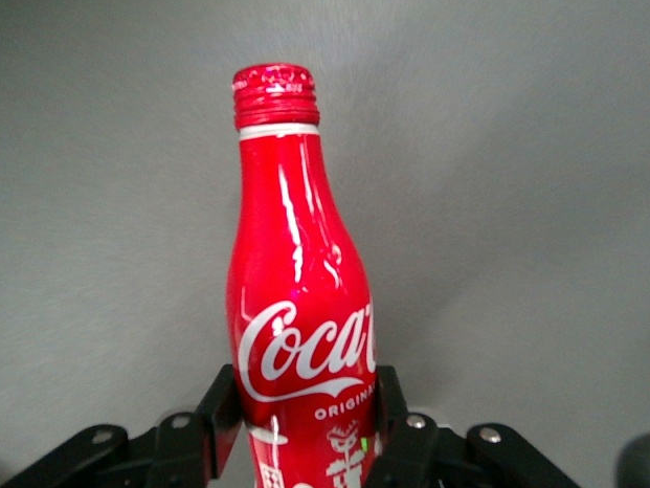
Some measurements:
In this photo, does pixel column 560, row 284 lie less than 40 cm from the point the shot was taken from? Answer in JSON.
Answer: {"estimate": true}
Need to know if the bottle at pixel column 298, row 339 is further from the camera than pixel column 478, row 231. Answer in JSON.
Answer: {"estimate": false}
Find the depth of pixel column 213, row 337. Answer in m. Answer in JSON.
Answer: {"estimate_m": 0.217}
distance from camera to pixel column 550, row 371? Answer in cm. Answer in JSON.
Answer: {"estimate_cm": 23.4}
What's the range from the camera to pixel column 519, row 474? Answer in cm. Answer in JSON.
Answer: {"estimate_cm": 8.3}
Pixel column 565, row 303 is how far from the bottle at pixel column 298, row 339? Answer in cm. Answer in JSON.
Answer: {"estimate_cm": 18.5}
